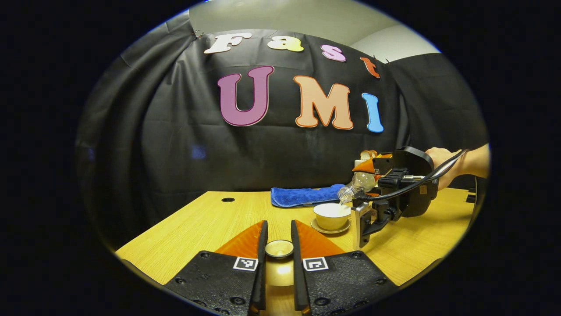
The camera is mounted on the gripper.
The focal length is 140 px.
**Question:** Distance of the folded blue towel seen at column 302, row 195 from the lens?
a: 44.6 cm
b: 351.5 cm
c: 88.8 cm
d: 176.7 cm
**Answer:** a

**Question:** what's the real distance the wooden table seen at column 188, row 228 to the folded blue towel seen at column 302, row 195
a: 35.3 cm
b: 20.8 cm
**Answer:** a

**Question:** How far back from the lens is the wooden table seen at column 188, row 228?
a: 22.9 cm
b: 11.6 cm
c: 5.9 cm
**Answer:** a

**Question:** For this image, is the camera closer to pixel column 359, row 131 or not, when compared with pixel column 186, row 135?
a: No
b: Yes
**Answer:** a

